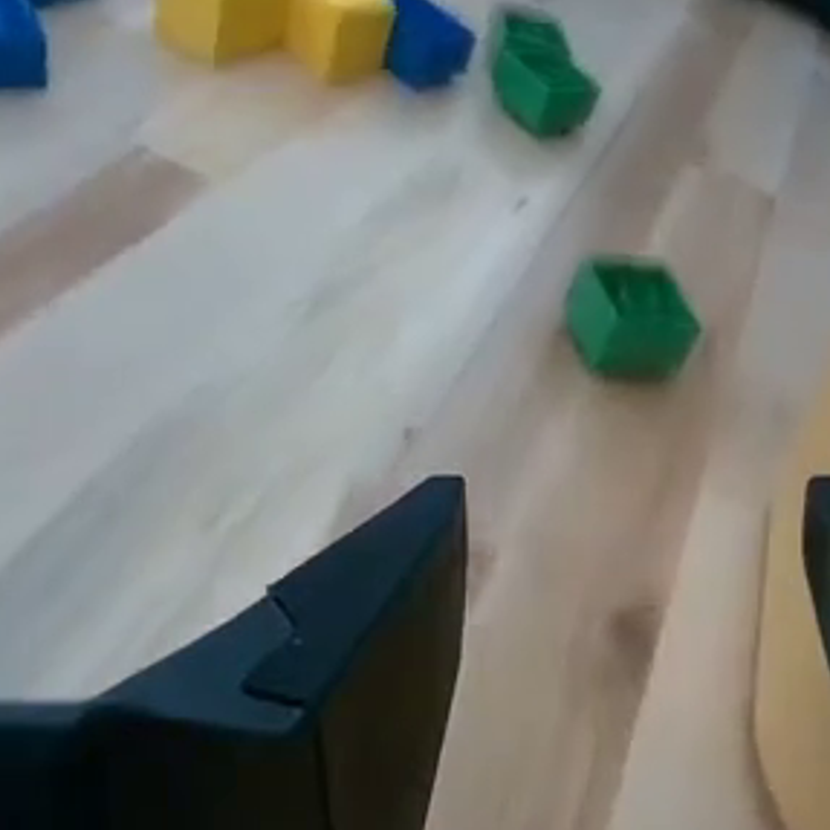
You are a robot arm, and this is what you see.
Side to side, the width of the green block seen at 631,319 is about 3.9 cm.
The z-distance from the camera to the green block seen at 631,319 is 28.0 cm.
